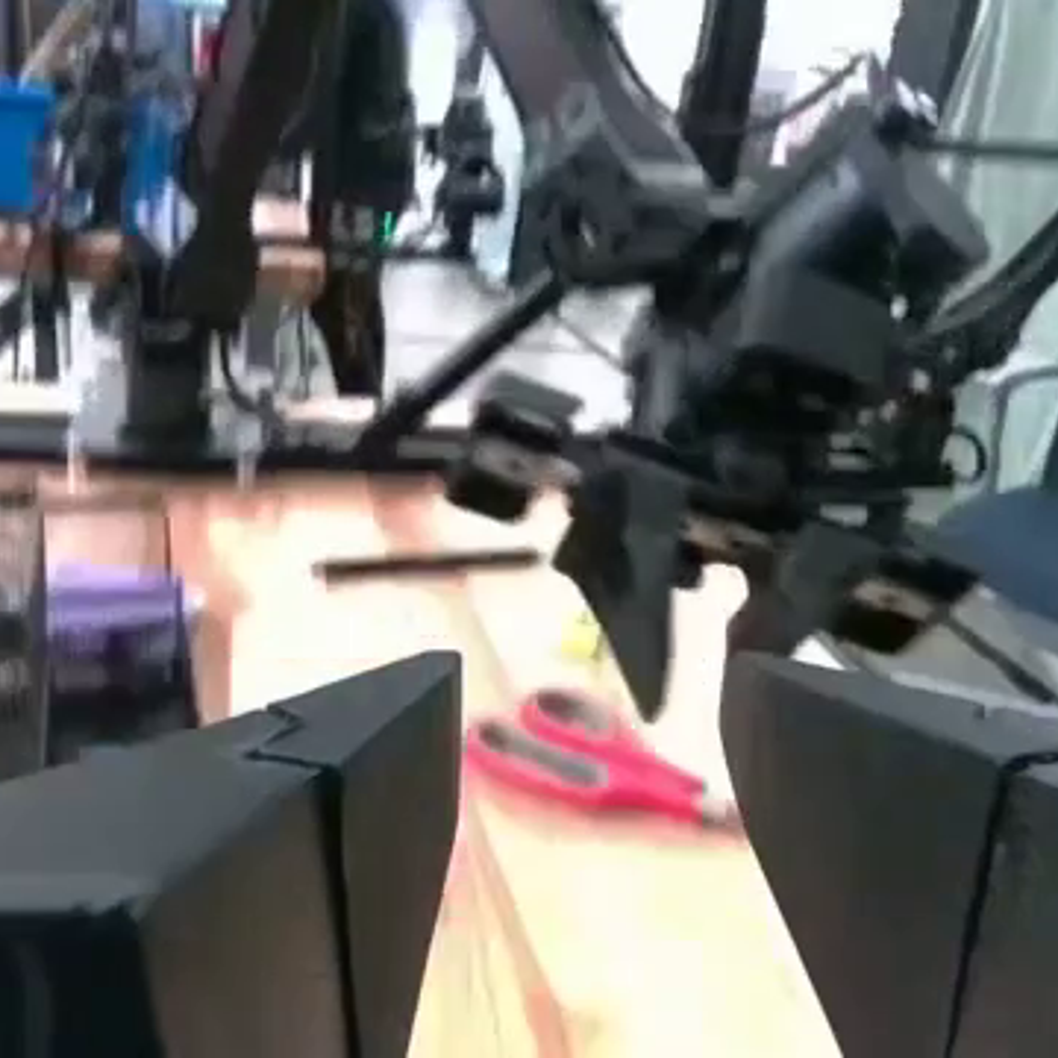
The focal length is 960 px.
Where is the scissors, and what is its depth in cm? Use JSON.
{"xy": [568, 753], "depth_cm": 39.8}
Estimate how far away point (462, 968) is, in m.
0.304
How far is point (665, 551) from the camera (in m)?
0.330
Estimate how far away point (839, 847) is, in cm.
8.4
